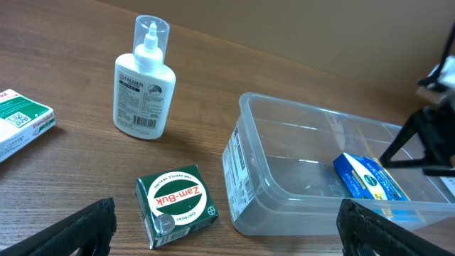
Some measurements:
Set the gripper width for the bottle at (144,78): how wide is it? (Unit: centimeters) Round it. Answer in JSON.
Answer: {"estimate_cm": 6}
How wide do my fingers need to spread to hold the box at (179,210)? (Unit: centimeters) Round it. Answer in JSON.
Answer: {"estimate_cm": 6}
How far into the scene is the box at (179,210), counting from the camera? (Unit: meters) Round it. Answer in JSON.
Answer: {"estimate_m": 0.21}
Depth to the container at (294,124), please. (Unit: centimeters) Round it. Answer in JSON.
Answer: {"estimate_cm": 30}
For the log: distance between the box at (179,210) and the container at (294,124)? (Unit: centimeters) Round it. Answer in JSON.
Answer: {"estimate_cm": 18}
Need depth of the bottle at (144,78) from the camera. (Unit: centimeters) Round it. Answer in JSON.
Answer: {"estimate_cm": 22}
